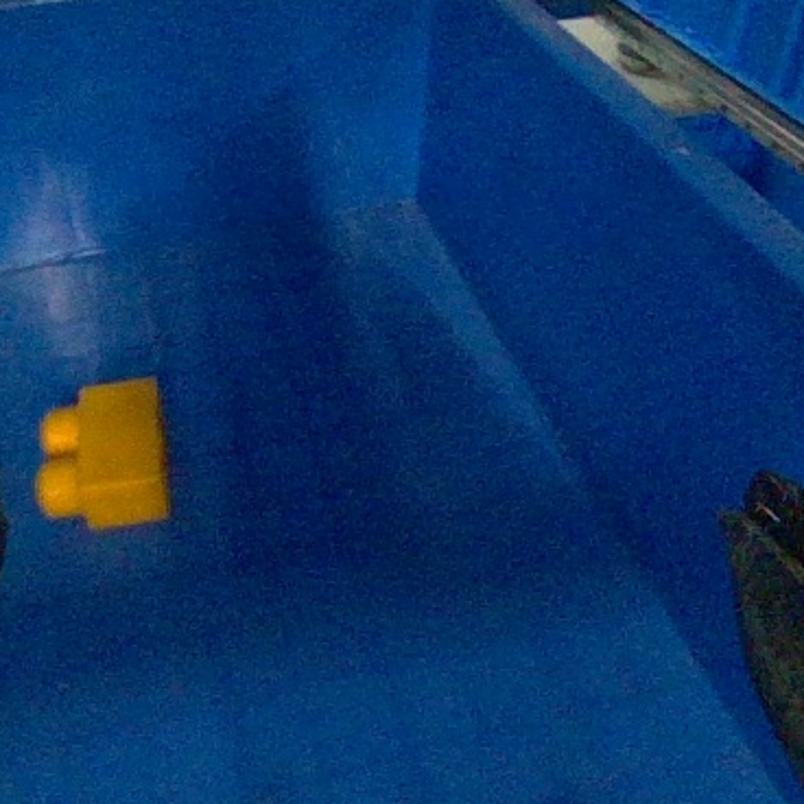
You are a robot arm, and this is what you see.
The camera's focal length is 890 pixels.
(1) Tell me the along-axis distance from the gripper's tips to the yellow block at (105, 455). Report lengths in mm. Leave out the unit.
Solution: 241
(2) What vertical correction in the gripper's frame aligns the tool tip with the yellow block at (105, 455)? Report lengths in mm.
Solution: down 189
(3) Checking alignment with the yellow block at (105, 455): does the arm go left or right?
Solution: left
